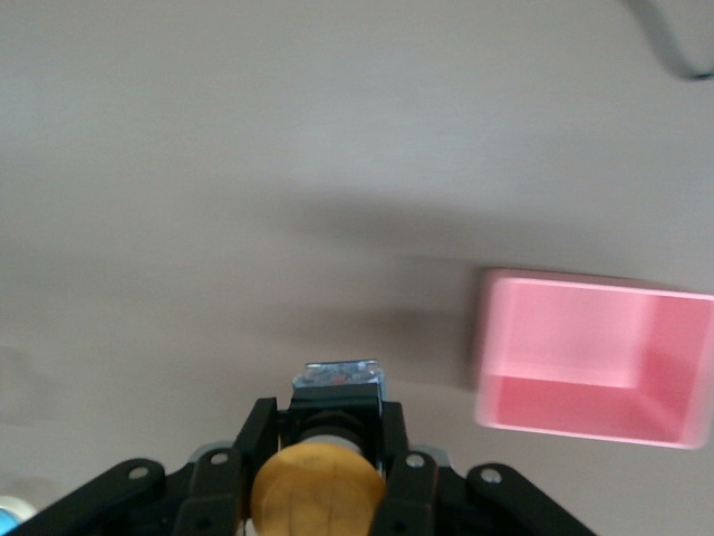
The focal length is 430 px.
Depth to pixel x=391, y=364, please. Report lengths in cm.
37.5 cm
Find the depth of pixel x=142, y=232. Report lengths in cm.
36.9 cm
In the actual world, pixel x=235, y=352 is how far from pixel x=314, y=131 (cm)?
20.2 cm
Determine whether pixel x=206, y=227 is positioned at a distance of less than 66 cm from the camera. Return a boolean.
true
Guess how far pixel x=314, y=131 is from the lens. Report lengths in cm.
34.3 cm
